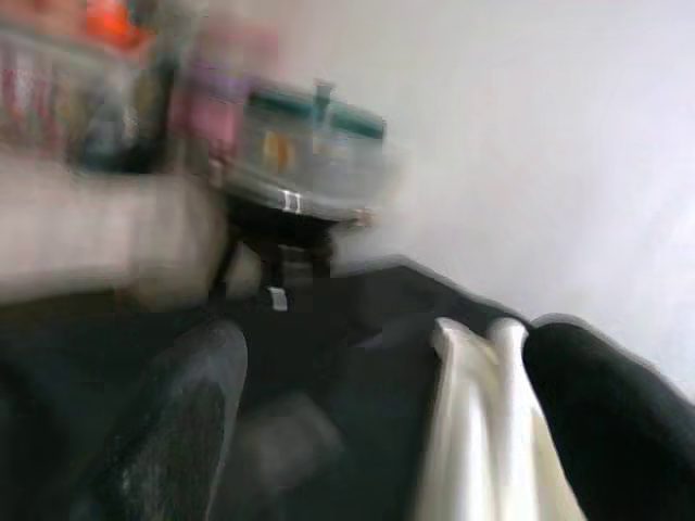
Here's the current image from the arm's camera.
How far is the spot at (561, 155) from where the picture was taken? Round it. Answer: 84 centimeters
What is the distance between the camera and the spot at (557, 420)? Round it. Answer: 8 centimeters
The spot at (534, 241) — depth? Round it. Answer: 88 centimeters
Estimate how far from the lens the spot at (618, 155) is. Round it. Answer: 80 centimeters
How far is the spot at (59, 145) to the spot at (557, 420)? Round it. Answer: 100 centimeters
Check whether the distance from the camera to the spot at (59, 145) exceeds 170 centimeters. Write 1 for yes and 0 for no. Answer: 0
